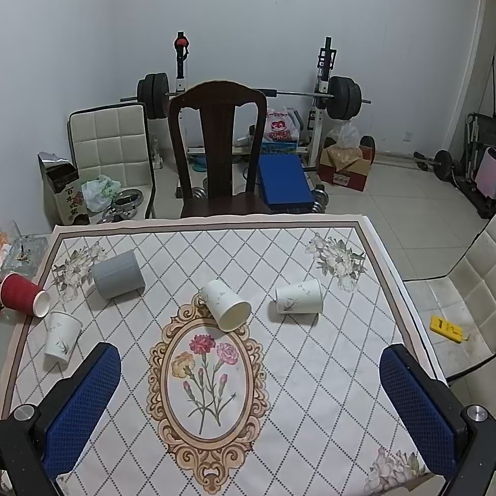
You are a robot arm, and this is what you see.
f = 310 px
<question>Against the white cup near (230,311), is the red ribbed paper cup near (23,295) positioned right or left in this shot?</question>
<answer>left</answer>
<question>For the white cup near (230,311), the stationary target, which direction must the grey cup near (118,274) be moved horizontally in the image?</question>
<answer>right</answer>
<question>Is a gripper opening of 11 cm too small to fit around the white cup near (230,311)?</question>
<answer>no</answer>
